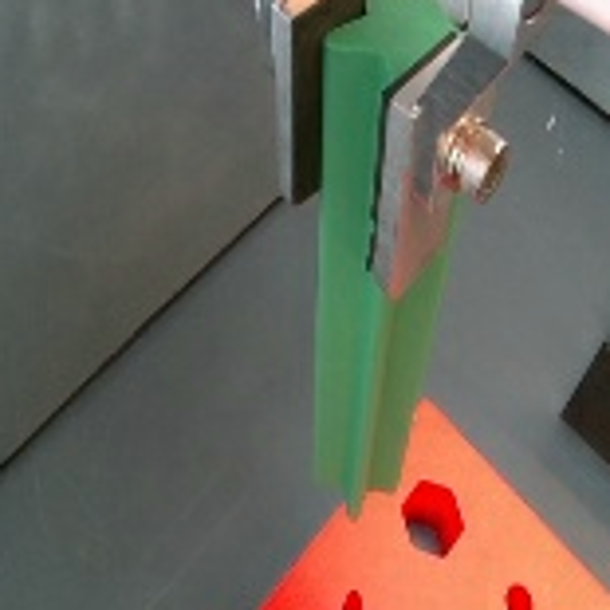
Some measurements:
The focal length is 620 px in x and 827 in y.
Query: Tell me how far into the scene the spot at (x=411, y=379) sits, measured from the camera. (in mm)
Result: Maybe 201 millimetres.
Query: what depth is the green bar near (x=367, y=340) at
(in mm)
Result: Maybe 182 millimetres.
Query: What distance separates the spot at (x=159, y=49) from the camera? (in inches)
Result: The depth is 17.5 inches.
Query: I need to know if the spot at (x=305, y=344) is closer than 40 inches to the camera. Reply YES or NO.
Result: YES
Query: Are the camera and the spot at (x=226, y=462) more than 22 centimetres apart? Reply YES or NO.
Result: YES
